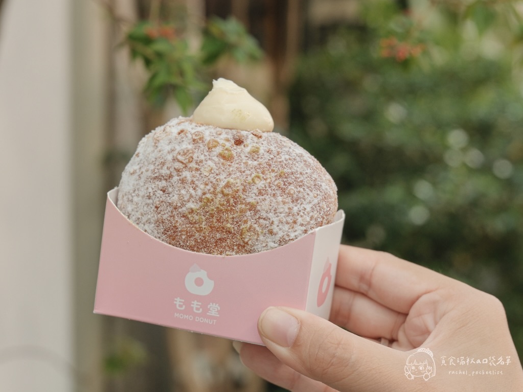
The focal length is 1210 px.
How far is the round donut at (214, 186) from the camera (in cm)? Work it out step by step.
Edges: (122, 173), (337, 209)
Real size ≈ 8.3 cm
Size in pixels = √((337 − 122)² + (209 − 173)²) = 218 px
Distance from the camera = focal length × real size ÷ size in pixels = 1210 × 8.3 ÷ 218 = 46.1 cm
